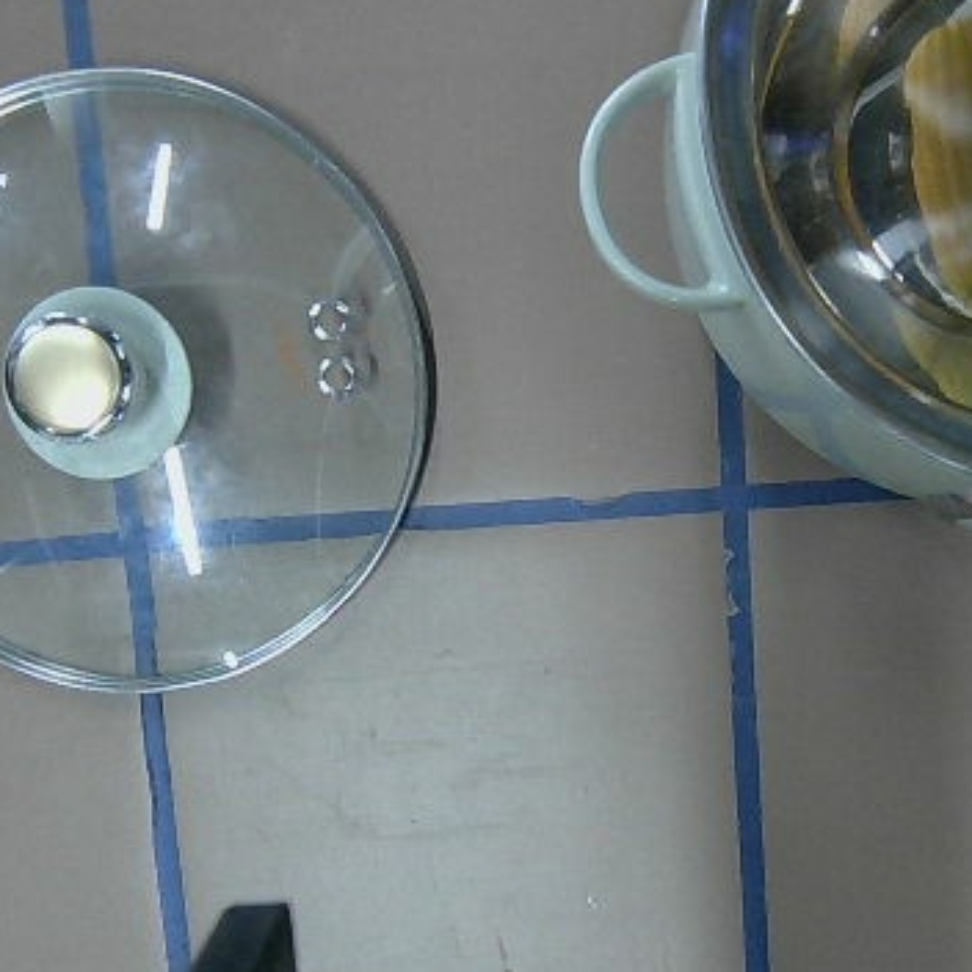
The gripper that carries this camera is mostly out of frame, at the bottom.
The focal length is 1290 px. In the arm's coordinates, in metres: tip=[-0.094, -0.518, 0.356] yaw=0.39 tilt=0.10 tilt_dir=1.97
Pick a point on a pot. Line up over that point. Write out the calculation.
Pot: at (807, 280)
Going straight down, the gripper lands at: (640, 627)
Error right in the picture ≈ 0.046 m
Error up in the picture ≈ 0.113 m
Picture right, in the arm's axes = (cos(yaw), sin(yaw)) = (cos(0.39), sin(0.39)) = (0.925, 0.380)
Picture up, in the arm's axes = (-sin(yaw), cos(yaw)) = (-0.380, 0.925)
Move = error right × picture right + error up × picture up = 0.046 × (0.925, 0.380) + 0.113 × (-0.380, 0.925) = (0.000, 0.122) m
New position = tip + move = (-0.094, -0.518) + (0.000, 0.122) = (-0.094, -0.396) m
Length of the move = √(0.000² + 0.122²) = 0.122 m
Lined up before moving (within 0.02 m)? 0.122 ≥ 0.02, so no
